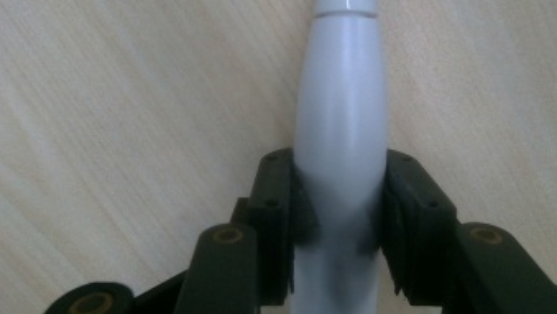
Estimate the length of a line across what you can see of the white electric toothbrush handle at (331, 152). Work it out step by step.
Physical size ≈ 2.1 cm
Edge pixels: (294, 152), (385, 153)
Apparent size = √((385 - 294)² + (153 - 152)²) = 91 px
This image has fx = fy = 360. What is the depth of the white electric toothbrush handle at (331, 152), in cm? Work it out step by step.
Depth = focal length · physical size / apparent size = 360 · 2.1 / 91 = 8.3 cm
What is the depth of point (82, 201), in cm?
11.2
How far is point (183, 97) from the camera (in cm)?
10.5
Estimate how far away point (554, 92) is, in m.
0.105
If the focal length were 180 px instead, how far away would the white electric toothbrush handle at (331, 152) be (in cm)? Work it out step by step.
Depth = focal length · physical size / apparent size = 180 · 2.1 / 91 = 4.2 cm
